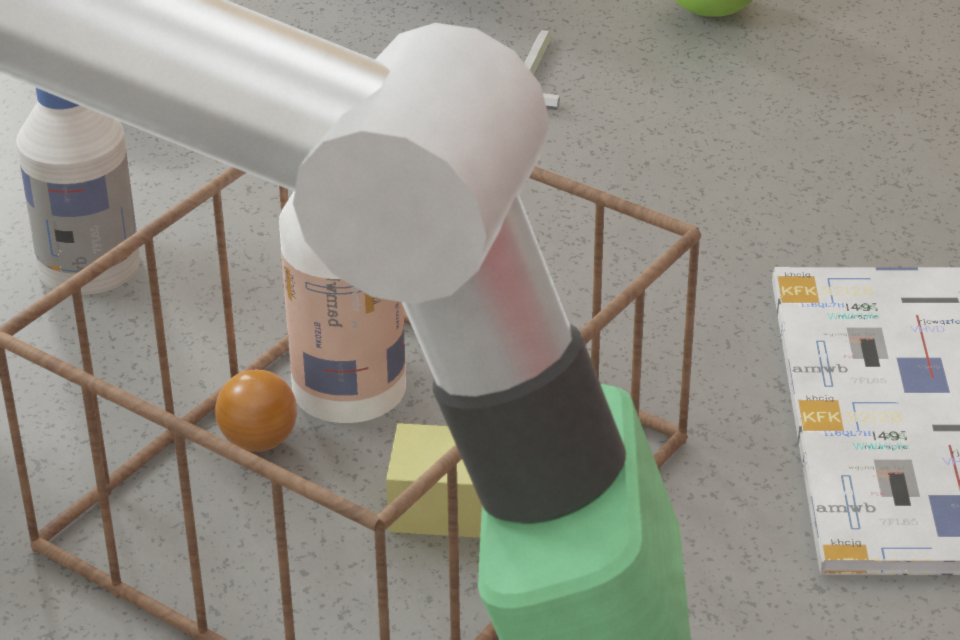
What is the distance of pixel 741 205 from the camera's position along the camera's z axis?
129.8cm

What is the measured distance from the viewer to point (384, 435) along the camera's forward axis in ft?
3.701

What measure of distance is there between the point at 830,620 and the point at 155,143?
56.9 centimetres

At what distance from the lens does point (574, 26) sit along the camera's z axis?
1.475m

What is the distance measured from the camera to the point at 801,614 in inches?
40.17

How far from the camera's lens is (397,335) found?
44.21 inches

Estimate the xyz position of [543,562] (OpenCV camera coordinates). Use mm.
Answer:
(19, 74, 651)

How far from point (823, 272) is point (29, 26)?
2.269ft

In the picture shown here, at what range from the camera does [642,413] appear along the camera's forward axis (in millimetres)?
1129

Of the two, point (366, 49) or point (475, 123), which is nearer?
point (475, 123)

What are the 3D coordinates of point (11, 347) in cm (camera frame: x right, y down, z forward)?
(-21.4, 1.3, 97.1)

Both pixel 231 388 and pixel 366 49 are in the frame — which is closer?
pixel 231 388

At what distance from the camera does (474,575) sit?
1.043m

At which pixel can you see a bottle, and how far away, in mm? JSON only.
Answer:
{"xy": [76, 191], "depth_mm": 1187}

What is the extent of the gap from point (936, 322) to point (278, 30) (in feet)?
2.124

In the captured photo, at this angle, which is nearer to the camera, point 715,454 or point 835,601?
point 835,601

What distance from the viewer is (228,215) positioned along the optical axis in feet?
4.244

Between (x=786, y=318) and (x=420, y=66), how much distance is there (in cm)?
60.1
